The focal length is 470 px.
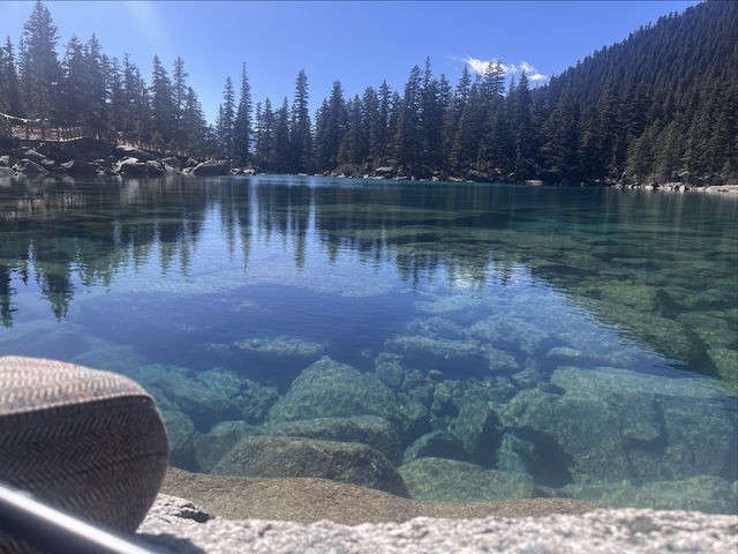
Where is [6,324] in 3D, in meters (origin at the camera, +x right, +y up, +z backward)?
(-6.30, -0.83, -8.18)

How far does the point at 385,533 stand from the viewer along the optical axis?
9.43ft

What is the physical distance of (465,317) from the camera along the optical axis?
383 inches

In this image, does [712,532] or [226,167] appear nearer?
[712,532]

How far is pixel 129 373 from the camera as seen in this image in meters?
6.86

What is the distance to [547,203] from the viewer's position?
41156 mm

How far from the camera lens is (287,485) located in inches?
178

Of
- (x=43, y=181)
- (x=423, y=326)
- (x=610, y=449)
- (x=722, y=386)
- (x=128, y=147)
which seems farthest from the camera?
(x=128, y=147)

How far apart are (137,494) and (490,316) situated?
843 centimetres

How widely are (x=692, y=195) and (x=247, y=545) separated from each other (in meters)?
64.7

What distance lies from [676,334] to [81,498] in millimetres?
9828

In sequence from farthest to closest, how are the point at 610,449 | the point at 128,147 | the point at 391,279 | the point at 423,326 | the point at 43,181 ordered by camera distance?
the point at 128,147, the point at 43,181, the point at 391,279, the point at 423,326, the point at 610,449

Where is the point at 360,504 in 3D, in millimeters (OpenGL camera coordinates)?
(-76, -1999, -4133)

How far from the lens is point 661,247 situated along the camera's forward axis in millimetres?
18281

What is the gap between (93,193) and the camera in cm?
3166

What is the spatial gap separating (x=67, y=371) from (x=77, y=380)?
0.15m

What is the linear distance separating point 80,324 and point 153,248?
23.0 ft

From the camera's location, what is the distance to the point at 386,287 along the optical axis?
11.6 meters

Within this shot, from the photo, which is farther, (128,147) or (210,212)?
(128,147)

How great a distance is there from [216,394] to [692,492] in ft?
19.1

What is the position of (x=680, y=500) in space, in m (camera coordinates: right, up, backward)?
(3.09, -2.21, -4.67)

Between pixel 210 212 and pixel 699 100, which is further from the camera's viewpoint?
pixel 699 100

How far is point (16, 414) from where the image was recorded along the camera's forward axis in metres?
1.75
